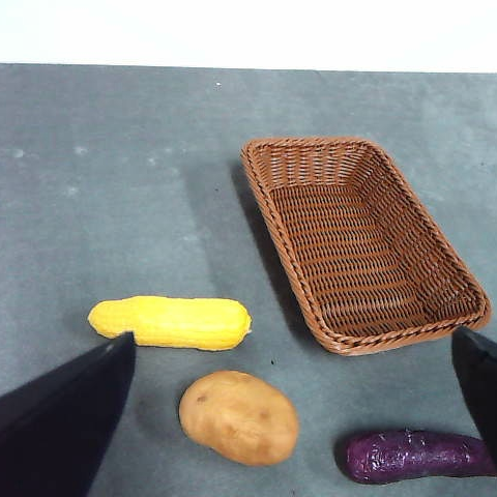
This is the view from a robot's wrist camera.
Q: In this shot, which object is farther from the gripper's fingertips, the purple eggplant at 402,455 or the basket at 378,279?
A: basket
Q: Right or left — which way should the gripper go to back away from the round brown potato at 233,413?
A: right
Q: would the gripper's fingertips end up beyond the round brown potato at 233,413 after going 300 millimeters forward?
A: yes
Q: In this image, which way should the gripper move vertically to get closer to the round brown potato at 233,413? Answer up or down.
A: down
